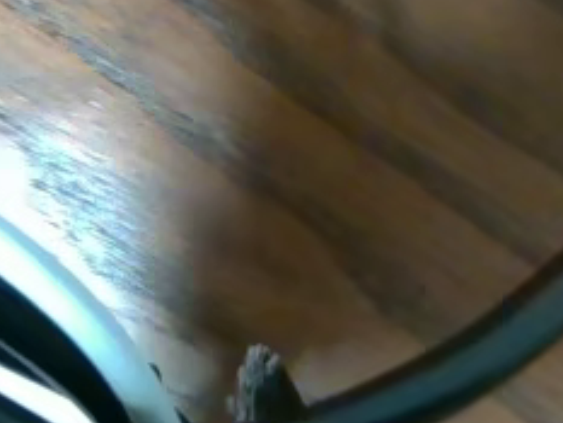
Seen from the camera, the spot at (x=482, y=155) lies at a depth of 10.8 centimeters.
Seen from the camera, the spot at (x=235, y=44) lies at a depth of 10.3 centimeters.
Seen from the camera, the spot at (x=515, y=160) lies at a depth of 10.8 centimeters.
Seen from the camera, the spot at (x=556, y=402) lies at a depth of 11.6 centimeters.
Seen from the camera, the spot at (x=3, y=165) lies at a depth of 10.5 centimeters.
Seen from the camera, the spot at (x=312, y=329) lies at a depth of 11.2 centimeters.
